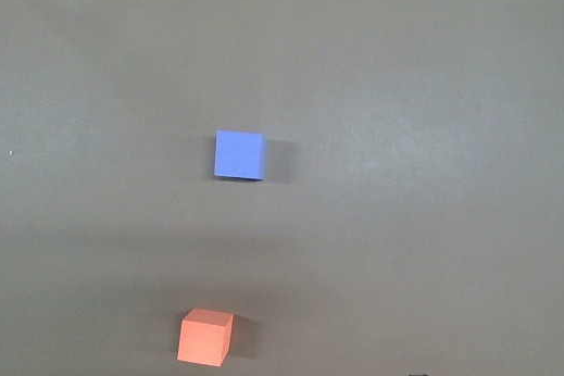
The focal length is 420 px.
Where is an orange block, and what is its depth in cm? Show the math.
Location: (207, 329)
Endpoints: (200, 363), (209, 311)
Span in the image = sqrt((209 - 200)^2 + (363 - 311)^2) = 53 px
Real span ≈ 7.6 cm
Distance from the camera = focal length * real span / span in the image = 420 * 7.6 / 53 = 60.2 cm
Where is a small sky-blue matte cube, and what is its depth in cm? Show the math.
Location: (240, 152)
Endpoints: (215, 153), (264, 157)
Span in the image = sqrt((264 - 215)^2 + (157 - 153)^2) = 49 px
Real span ≈ 6.5 cm
Distance from the camera = focal length * real span / span in the image = 420 * 6.5 / 49 = 55.7 cm
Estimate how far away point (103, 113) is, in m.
0.616
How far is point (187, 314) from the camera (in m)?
0.653
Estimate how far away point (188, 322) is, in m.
0.593
